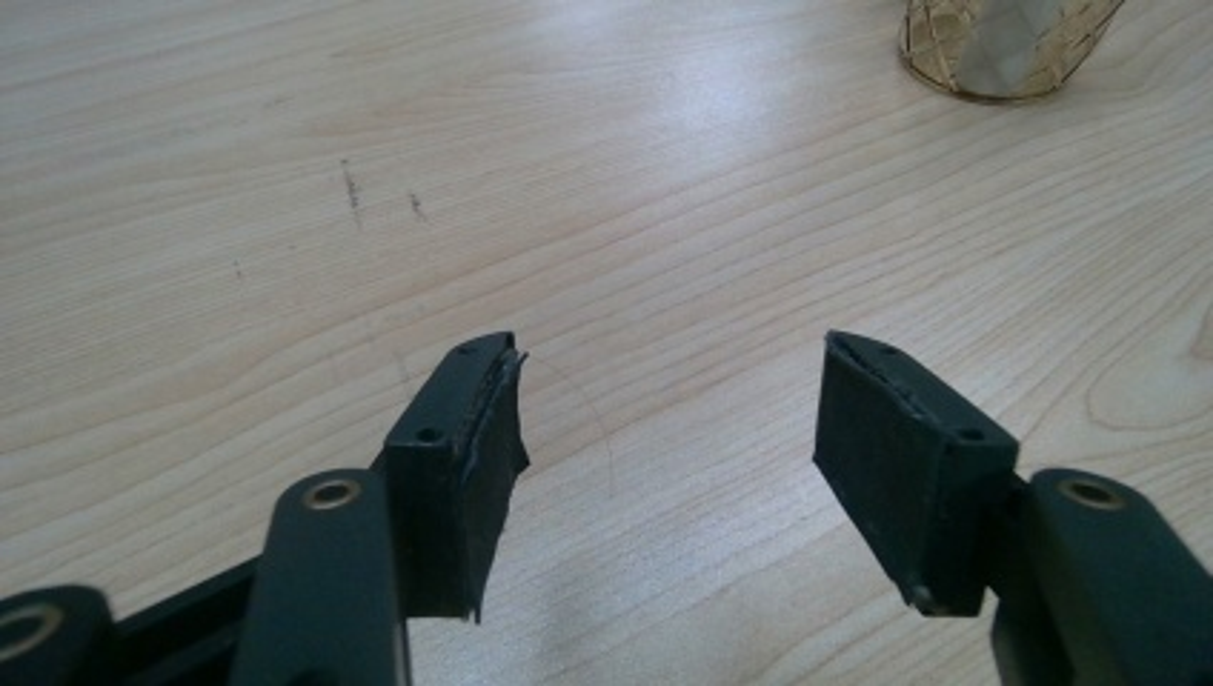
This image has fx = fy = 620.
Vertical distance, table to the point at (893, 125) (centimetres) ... 0.0
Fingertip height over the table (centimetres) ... 5.6
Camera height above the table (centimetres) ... 15.4
